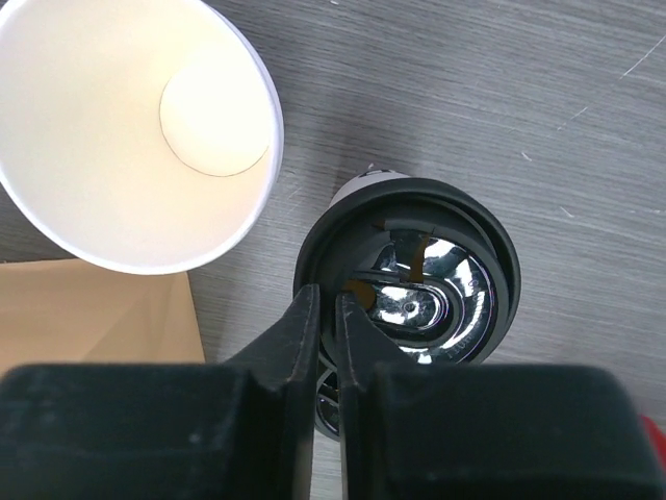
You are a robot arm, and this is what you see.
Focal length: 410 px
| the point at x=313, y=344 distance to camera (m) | 0.098 |
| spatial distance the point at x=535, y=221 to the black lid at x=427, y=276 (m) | 0.156 |
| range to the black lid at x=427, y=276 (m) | 0.145 |
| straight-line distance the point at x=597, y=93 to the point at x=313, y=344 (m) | 0.241 |
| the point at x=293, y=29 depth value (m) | 0.223 |
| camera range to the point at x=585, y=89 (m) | 0.236 |
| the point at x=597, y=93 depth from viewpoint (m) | 0.237 |
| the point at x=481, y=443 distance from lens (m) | 0.031 |
